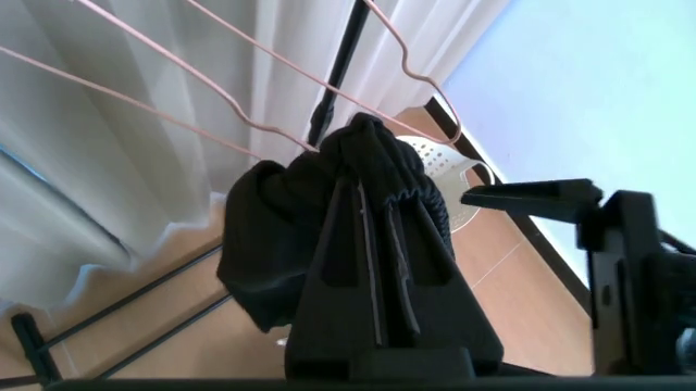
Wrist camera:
point x=300, y=112 camera depth: 1.045 m
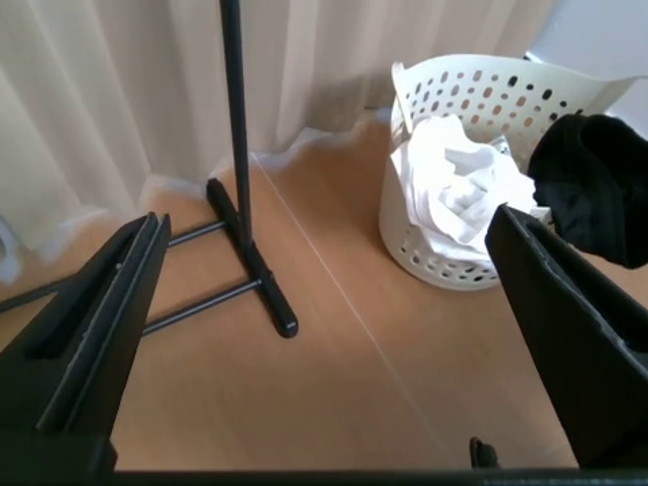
point x=384, y=280 camera depth: 0.941 m
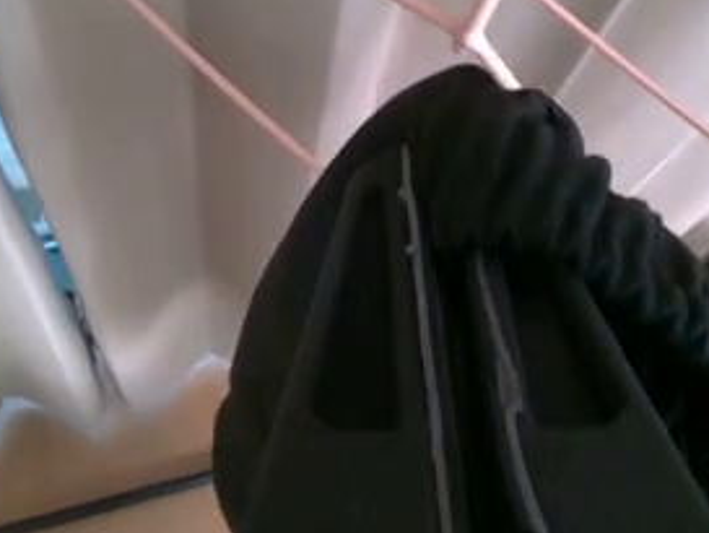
point x=372, y=50 camera depth: 0.580 m
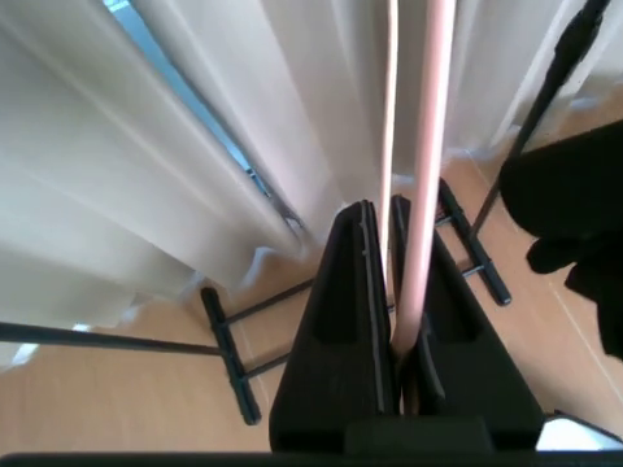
point x=539, y=356 camera depth: 1.062 m
